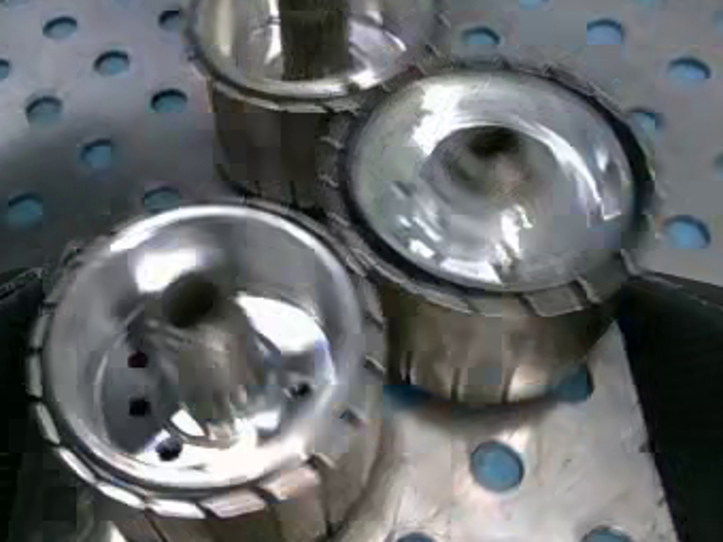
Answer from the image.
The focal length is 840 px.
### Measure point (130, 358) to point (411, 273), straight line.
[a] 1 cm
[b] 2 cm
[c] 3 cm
[c]

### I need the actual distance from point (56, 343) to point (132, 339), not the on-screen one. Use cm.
1 cm.

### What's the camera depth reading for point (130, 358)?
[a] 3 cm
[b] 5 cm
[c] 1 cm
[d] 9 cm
[d]

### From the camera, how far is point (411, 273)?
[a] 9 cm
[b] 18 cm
[a]

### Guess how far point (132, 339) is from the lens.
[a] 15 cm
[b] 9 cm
[b]

